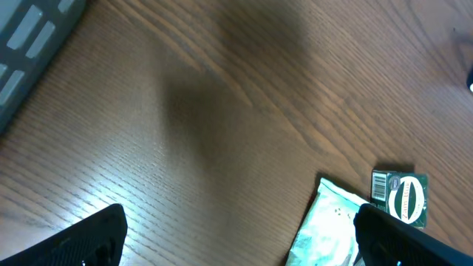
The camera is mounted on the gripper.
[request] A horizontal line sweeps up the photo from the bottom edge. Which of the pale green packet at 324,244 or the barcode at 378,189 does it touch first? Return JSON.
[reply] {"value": "the pale green packet"}
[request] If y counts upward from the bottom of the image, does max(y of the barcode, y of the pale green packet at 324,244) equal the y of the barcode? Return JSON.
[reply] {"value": "yes"}
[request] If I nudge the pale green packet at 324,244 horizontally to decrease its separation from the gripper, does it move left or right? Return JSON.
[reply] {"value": "left"}
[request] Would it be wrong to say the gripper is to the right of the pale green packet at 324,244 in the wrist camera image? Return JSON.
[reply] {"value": "yes"}
